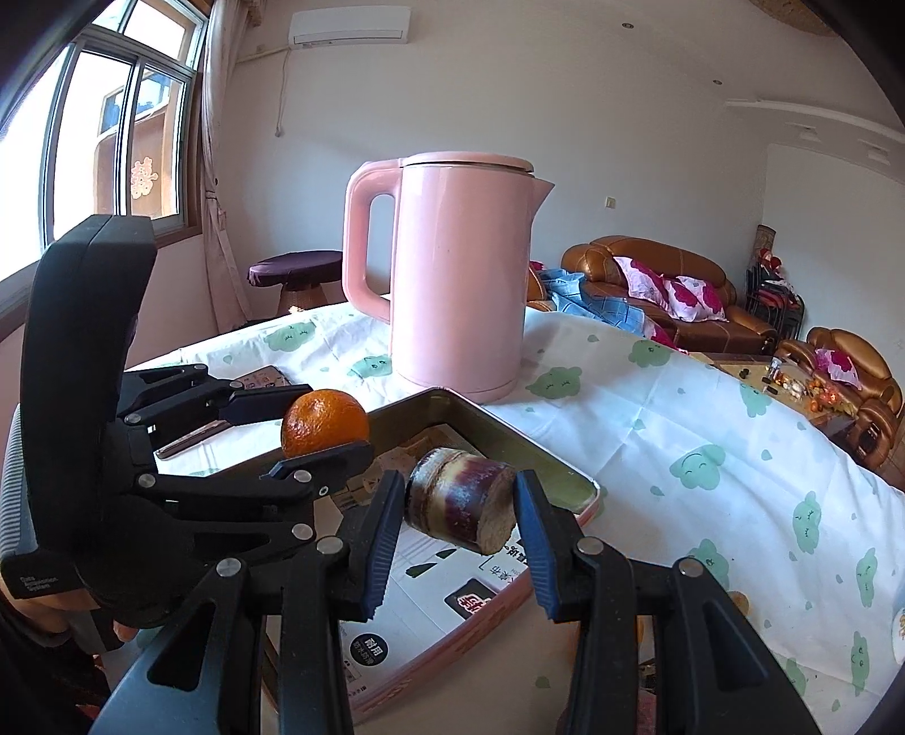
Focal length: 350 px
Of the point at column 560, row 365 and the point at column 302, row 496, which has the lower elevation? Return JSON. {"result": "point at column 560, row 365"}
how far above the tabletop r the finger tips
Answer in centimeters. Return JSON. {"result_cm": 8.3}
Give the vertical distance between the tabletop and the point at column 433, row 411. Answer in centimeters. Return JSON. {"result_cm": 2.1}
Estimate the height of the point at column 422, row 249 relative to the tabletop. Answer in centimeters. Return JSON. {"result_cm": 13.4}
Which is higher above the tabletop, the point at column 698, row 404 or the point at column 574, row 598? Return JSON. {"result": "point at column 574, row 598"}
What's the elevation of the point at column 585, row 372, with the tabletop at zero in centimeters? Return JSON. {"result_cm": 2.0}
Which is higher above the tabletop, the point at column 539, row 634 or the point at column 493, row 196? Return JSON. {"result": "point at column 493, row 196"}
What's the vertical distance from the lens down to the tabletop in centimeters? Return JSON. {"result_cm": 18.2}
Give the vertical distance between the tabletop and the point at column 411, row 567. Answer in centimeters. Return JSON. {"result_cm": 0.0}
